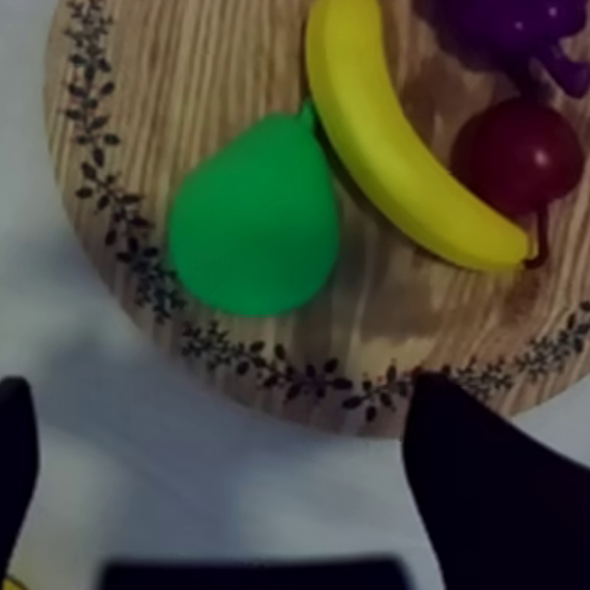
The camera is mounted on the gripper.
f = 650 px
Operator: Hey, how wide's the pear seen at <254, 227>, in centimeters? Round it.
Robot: 7 centimeters.
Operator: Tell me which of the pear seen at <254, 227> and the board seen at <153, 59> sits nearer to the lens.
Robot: The pear.
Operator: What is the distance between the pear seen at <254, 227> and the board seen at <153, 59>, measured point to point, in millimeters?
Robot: 100 millimeters.
